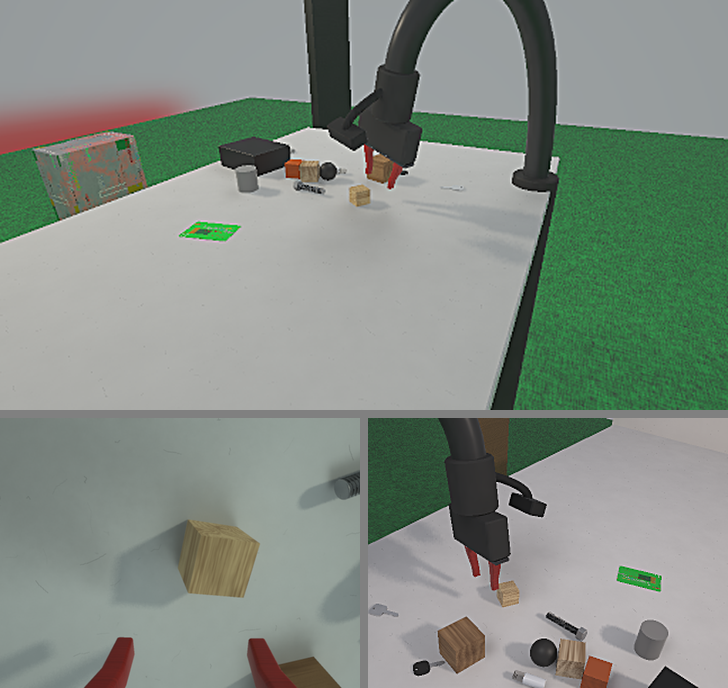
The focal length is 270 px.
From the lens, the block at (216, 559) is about 5 in away.
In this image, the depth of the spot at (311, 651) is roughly 8 in.
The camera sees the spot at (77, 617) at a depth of 6 in.
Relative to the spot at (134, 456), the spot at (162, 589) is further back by 1 in.
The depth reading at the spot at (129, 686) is 7 in.
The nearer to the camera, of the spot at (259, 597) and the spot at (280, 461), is the spot at (280, 461).
